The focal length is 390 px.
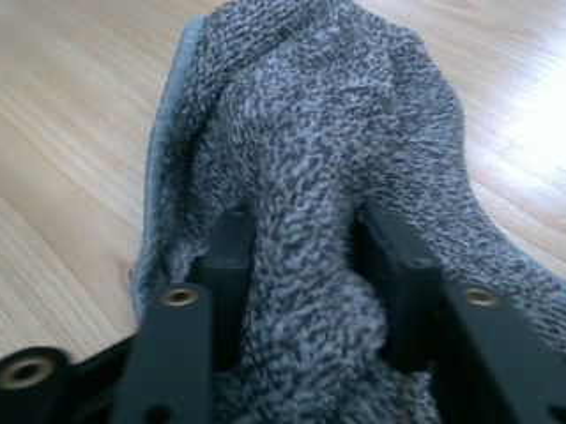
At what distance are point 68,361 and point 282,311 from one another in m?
0.037

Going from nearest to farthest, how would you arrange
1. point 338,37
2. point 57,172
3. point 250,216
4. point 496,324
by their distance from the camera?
point 496,324 < point 250,216 < point 338,37 < point 57,172

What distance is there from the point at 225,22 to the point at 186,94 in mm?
25

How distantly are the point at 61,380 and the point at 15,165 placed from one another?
118 millimetres

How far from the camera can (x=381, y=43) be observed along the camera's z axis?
12.6cm

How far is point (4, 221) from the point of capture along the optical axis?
128 mm

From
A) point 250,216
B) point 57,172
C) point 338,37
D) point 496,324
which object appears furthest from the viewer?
point 57,172

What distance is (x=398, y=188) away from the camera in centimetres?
12.2

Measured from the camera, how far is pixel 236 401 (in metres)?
0.075

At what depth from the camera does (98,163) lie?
0.468 feet

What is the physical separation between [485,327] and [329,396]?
1.18 inches

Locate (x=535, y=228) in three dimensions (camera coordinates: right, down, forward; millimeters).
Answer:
(93, 6, 143)

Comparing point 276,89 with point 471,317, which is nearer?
point 471,317

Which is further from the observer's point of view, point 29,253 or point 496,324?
point 29,253

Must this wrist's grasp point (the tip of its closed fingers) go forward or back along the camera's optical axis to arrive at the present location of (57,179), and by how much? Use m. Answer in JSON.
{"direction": "forward", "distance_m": 0.026}

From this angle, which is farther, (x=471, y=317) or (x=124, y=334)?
(x=124, y=334)

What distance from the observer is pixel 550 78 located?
7.40 inches

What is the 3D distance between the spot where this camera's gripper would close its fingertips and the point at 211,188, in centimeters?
3.1

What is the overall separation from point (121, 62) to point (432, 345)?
170 mm

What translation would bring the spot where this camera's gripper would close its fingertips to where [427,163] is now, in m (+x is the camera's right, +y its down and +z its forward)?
(0.043, -0.023, 0.019)

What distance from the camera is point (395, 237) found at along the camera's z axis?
83 mm

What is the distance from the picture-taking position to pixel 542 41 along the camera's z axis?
0.203 m

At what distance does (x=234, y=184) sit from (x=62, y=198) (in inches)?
2.73

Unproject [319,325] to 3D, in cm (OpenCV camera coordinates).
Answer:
(0.7, 2.2, 7.3)

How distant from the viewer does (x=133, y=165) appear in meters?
0.144

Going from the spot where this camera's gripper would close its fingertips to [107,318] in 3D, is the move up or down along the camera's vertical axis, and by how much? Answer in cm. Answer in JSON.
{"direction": "down", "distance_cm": 2.6}

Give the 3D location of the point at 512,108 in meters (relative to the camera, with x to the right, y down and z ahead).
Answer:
(0.104, -0.047, 0.175)
